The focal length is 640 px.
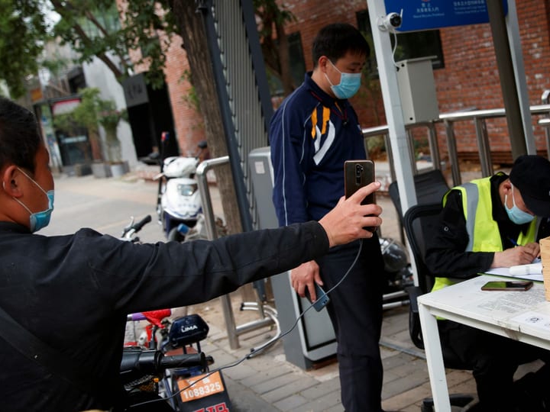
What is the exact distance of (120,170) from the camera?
25.7 meters

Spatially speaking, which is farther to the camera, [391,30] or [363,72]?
[363,72]

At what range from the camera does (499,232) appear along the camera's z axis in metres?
3.14

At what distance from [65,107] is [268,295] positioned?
88.0ft

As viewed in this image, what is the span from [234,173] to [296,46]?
970 cm

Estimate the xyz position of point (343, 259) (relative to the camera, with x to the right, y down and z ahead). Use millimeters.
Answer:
(341, 269, 3199)

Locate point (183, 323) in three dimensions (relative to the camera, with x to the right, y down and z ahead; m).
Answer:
(-0.53, 0.68, 3.73)

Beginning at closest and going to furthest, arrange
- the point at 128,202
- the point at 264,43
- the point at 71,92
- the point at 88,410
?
the point at 88,410
the point at 264,43
the point at 128,202
the point at 71,92

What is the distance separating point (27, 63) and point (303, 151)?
8.73 m

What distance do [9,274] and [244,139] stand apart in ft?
11.8

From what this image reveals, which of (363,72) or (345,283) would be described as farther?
(363,72)

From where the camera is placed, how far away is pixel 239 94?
196 inches

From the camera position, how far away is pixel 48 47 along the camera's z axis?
35429 millimetres

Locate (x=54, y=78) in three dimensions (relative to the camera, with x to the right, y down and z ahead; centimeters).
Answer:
(-1200, -697, 3472)

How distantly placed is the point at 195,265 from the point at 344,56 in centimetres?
195

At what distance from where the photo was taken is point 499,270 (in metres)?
2.96

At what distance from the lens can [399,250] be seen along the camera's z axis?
5.39 meters

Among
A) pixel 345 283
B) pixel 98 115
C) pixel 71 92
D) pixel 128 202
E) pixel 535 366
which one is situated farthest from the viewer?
pixel 71 92

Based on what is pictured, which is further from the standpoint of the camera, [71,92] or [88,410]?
[71,92]

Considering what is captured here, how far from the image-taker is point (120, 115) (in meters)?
24.3

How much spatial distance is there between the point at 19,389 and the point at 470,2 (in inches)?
134

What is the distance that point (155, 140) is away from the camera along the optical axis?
21.6m

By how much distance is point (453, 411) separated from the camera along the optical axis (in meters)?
3.57
